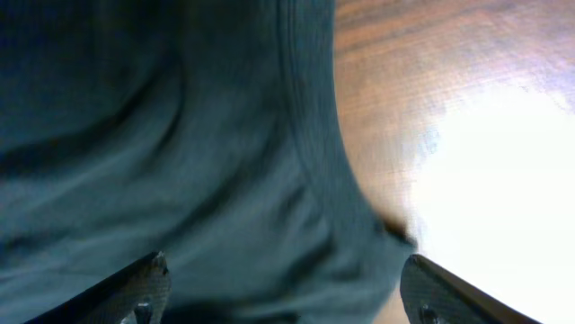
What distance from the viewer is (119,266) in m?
0.217

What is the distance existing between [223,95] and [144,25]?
0.161 feet

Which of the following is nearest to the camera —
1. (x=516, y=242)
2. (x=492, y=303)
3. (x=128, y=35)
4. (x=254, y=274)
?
(x=492, y=303)

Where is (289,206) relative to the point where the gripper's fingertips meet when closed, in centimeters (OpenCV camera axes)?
(0.3, -0.8, 7.9)

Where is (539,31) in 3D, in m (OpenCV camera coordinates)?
(0.104, -0.053, 0.118)

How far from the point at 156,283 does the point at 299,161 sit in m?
0.093

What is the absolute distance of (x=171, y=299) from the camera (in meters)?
0.230

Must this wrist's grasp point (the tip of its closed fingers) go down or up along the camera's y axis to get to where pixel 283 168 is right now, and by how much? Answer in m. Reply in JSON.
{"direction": "up", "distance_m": 0.031}

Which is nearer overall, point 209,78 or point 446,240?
point 209,78

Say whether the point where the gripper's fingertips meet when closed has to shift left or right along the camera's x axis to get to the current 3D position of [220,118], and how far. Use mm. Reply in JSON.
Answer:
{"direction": "left", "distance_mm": 34}

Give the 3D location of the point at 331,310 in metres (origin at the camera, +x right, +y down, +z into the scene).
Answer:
(0.033, 0.106, 0.206)

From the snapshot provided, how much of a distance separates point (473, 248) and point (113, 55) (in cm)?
22.5

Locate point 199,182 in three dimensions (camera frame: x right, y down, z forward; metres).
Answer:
(-0.051, 0.013, 0.174)

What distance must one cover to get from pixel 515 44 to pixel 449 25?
2.9 centimetres

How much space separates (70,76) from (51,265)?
155 millimetres

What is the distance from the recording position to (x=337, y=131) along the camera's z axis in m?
0.150

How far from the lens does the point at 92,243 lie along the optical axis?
0.207 meters

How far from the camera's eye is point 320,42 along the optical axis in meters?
0.131

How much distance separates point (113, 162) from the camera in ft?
0.566

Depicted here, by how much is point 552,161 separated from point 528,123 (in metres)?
0.025

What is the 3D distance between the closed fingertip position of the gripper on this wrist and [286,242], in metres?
0.093

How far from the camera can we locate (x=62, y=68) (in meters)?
0.153

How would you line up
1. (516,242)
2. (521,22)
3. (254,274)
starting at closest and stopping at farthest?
(521,22) < (516,242) < (254,274)

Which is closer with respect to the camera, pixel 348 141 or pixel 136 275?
pixel 136 275

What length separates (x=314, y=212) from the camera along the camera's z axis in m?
0.174

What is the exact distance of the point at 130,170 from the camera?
176mm

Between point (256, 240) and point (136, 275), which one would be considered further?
point (256, 240)
